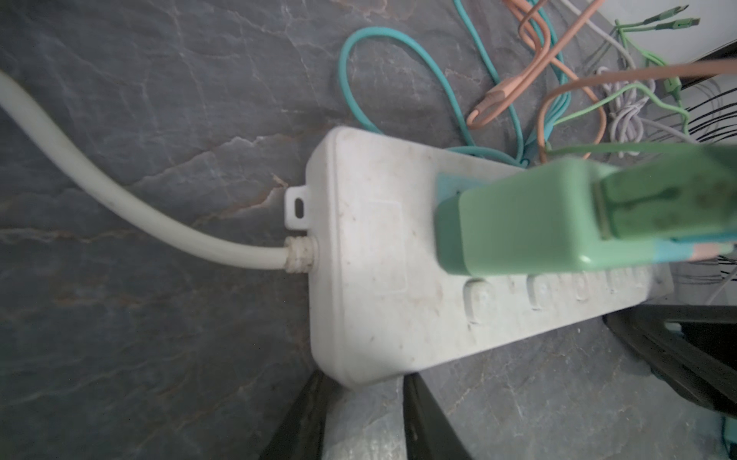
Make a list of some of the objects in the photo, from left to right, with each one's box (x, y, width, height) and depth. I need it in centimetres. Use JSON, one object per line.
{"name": "white power strip", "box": [285, 128, 388, 259], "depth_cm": 8.1}
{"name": "green charger", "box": [435, 147, 302, 129], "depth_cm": 5.8}
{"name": "orange cable", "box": [466, 0, 85, 129], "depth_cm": 16.8}
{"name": "orange cable", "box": [467, 0, 138, 129], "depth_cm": 16.8}
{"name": "teal cable", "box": [525, 0, 46, 158], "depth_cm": 21.2}
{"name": "white cable", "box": [559, 0, 138, 143], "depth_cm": 27.7}

